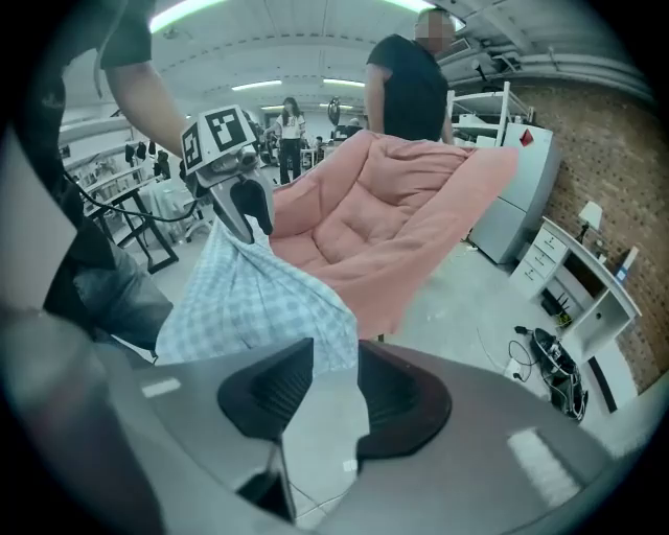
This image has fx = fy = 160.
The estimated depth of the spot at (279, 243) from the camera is 58.3cm.
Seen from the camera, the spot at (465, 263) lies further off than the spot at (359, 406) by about 81.7cm.
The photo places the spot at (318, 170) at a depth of 59.2cm.
